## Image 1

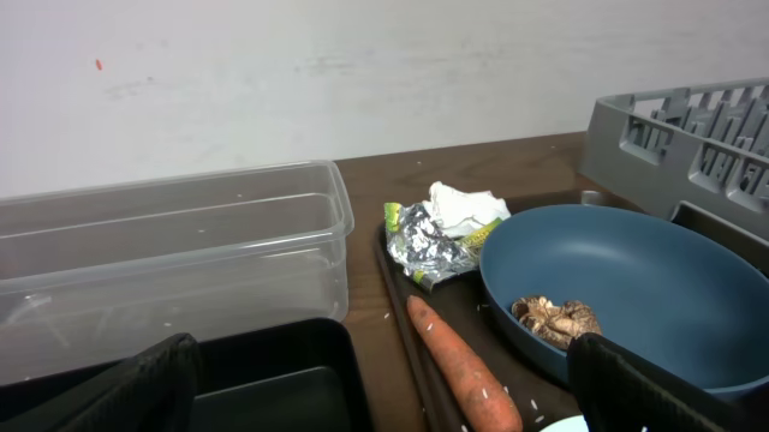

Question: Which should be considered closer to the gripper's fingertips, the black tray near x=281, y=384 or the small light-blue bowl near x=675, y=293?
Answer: black tray

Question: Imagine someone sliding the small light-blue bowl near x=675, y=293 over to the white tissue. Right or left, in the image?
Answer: left

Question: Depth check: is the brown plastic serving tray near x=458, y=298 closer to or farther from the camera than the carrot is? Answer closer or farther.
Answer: farther

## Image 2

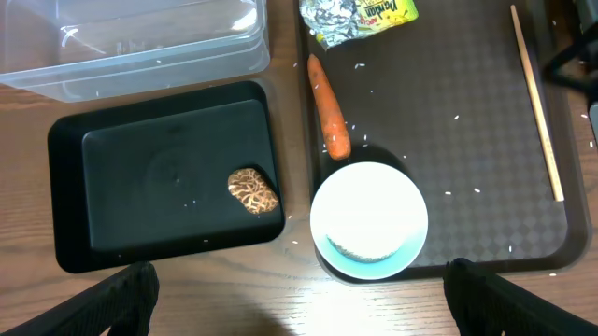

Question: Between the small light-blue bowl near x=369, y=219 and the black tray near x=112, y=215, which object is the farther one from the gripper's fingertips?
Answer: black tray

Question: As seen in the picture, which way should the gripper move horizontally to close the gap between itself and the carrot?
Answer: right

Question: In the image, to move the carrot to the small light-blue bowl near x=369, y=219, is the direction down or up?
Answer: down

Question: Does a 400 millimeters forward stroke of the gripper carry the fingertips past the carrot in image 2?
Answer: Yep

